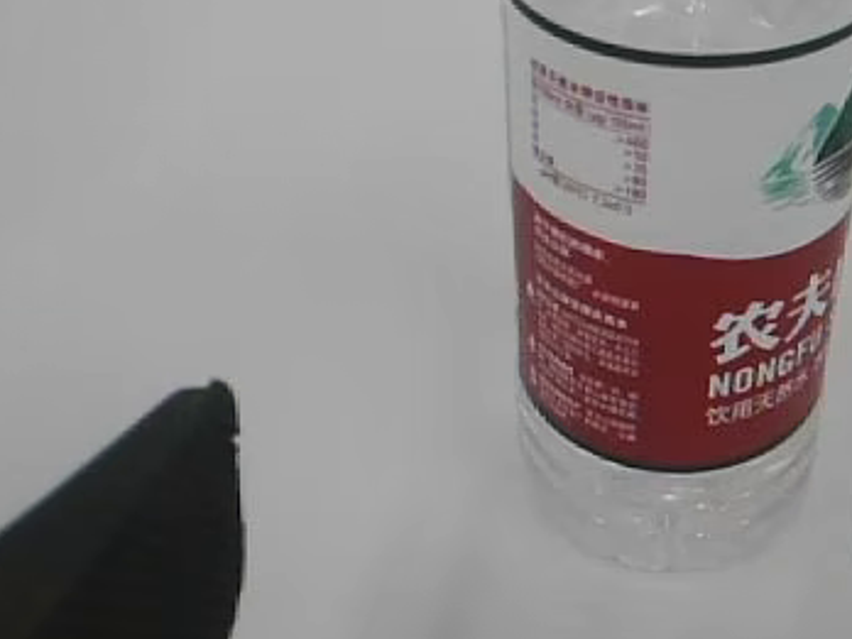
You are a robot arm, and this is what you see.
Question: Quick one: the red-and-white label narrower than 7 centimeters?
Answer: Yep.

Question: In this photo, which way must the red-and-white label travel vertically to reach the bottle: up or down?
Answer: down

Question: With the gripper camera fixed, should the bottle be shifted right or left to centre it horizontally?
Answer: left

